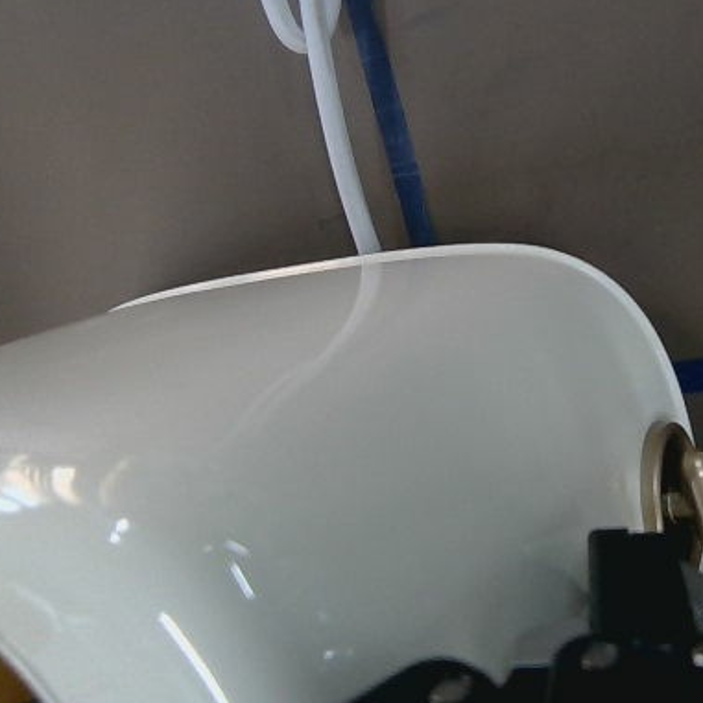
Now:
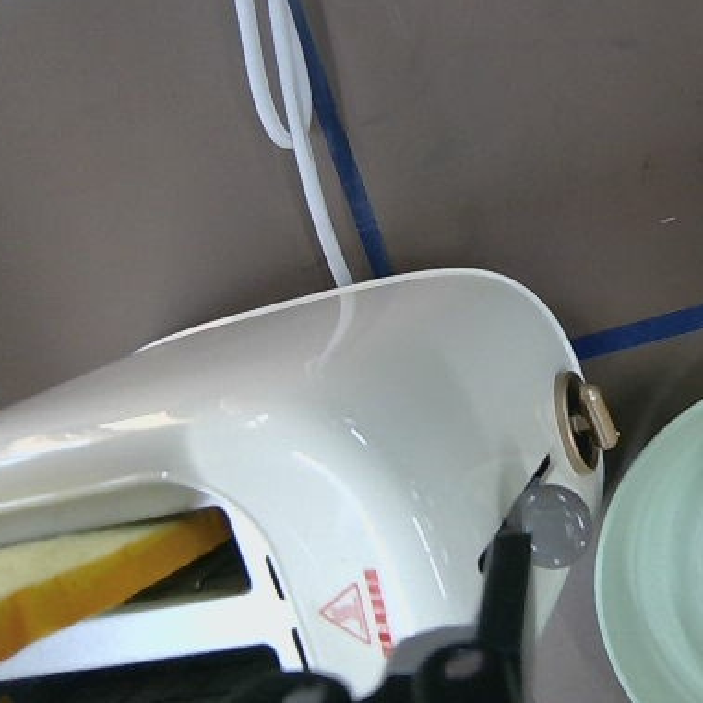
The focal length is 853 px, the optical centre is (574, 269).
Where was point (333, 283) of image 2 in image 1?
[354, 248]
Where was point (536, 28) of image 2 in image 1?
out of view
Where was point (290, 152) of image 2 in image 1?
[303, 58]
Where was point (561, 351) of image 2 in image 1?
[662, 389]
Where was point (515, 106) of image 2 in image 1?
[625, 7]
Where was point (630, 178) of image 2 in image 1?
out of view
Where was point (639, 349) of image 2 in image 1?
out of view
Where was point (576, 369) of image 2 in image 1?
[681, 420]
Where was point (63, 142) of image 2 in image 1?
[43, 33]
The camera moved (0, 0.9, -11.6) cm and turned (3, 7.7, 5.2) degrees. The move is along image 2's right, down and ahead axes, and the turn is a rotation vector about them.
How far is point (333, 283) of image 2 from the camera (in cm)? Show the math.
In image 1: (354, 248)
Lens distortion: small
Corrected for the turn = (354, 248) rotated by (-3, -7.7, -5.2) degrees = (227, 319)
Disparity in x = 227 − 333 = -106 px
Pixels from centre = 227 − 574 = -347 px
Depth = (focal length × move right − pixels from centre × move ahead) ÷ disparity = (853 × 0 − (-347) × (-11.6)) ÷ (-106) = (0 − 4025.2) ÷ (-106) = -4025.2 ÷ (-106) = 38.0 cm
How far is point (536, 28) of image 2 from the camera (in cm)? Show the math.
In image 1: out of view, so can't triangulate
Estimated depth ≈ 34.3 cm
